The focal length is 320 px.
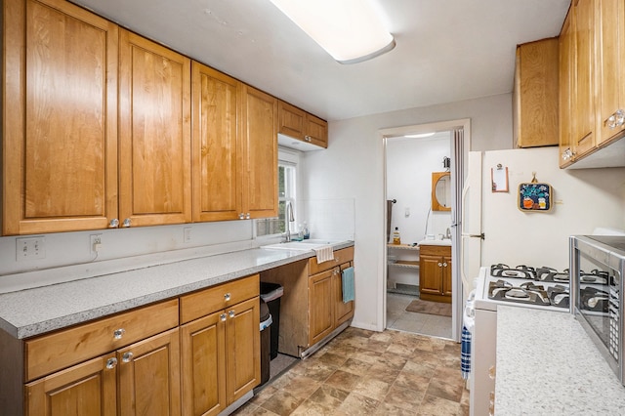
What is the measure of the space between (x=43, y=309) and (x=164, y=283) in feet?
1.61

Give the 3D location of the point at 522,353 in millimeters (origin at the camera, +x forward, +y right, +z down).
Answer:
(918, 595, 412)

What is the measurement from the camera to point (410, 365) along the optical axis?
261 cm

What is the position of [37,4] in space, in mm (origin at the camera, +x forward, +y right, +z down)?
(1361, -1152, -853)

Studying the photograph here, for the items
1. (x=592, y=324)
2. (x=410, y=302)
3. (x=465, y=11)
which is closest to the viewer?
(x=592, y=324)

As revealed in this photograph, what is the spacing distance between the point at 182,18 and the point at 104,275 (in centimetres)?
144

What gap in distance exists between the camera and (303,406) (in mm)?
2090

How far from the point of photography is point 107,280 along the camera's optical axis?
172 centimetres

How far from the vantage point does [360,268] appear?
341cm

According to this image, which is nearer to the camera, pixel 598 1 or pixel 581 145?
pixel 598 1

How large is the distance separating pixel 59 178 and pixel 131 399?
102 centimetres

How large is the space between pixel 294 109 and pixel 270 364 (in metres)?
2.25

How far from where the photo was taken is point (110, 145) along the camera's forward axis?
1.62m

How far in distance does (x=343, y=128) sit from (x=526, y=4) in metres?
2.09

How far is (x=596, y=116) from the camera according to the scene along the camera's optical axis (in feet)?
3.73

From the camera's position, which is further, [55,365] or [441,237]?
[441,237]

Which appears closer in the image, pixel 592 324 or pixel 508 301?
pixel 592 324

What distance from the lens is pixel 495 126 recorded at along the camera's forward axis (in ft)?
9.15

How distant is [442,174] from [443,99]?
1.87 metres

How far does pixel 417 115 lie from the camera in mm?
3127

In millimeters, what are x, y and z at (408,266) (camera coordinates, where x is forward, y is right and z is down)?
(4504, 1333, 805)

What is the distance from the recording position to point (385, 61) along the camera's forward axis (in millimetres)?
2111

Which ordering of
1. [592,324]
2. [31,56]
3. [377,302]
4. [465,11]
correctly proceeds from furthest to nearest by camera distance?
[377,302] → [465,11] → [31,56] → [592,324]
